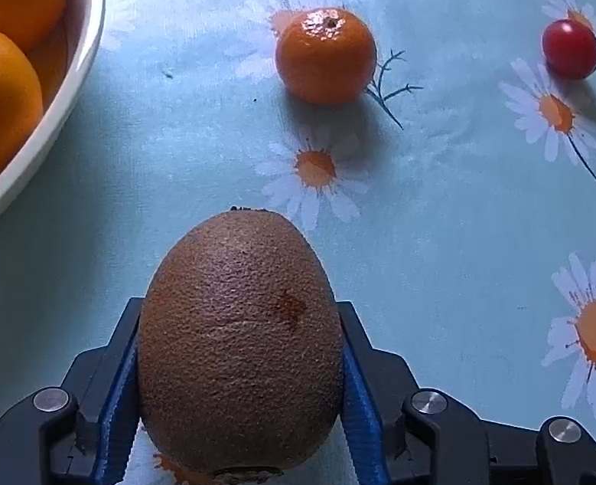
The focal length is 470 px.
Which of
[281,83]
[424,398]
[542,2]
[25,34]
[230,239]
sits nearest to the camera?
[424,398]

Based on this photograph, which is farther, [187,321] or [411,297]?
[411,297]

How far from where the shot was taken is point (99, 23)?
132mm

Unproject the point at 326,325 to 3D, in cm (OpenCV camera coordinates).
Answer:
(0.6, 1.8, 10.1)

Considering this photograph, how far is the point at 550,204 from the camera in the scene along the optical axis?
17.8 cm

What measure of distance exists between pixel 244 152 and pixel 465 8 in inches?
5.91

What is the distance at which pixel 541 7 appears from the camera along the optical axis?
23.1cm

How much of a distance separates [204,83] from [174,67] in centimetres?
1.5

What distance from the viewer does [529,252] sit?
16.7cm

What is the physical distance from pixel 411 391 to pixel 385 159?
103 millimetres

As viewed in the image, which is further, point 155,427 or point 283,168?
point 283,168

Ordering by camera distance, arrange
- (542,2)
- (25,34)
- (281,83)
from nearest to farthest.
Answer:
1. (25,34)
2. (281,83)
3. (542,2)

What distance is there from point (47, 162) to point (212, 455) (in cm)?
11.9

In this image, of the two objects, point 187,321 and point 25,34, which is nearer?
point 187,321

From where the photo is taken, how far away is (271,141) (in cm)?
16.7

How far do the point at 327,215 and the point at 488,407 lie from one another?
0.285 feet

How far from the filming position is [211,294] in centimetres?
9.6

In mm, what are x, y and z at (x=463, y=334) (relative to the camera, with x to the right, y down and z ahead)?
(56, 32, 152)

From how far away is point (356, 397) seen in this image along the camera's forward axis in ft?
0.300

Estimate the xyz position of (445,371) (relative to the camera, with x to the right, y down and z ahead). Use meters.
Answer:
(0.049, 0.043, 0.146)

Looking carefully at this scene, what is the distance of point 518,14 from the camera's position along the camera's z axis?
22.3 centimetres

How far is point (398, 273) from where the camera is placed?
0.156 m

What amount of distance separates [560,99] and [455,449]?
0.197 meters
